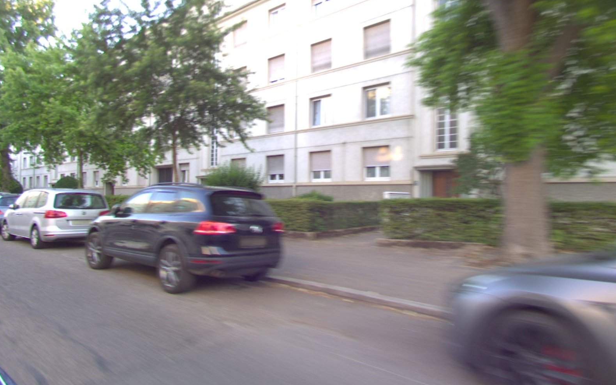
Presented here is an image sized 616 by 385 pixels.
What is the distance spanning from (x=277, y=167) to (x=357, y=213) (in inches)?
407

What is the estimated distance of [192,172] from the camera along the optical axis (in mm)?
29737

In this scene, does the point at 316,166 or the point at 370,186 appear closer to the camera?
the point at 370,186

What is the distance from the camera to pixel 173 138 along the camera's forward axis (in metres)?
17.7

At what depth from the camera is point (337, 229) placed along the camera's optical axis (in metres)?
13.6

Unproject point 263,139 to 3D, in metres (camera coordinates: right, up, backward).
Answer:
(-2.80, 3.23, -24.46)

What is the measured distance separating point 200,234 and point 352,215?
9519 mm

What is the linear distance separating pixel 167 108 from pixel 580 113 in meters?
12.3

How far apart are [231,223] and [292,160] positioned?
17.0 metres

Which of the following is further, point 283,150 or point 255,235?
point 283,150

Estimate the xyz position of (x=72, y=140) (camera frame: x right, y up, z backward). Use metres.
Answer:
(-12.41, 2.67, -20.44)

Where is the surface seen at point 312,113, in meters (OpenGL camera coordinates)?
(0.26, 4.38, -22.18)

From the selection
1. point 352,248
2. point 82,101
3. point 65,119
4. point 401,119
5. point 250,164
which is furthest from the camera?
point 250,164

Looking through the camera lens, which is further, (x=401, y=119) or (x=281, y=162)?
(x=281, y=162)

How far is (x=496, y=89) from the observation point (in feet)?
23.5

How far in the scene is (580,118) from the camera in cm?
886

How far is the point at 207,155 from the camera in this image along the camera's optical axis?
29.0 m

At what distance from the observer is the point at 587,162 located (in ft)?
28.5

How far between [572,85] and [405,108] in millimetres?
9815

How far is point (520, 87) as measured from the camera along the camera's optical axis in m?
6.85

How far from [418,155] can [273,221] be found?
12617 mm

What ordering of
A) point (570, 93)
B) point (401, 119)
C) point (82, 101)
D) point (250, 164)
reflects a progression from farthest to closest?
point (250, 164) > point (82, 101) > point (401, 119) > point (570, 93)

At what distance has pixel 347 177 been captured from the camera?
2014 cm
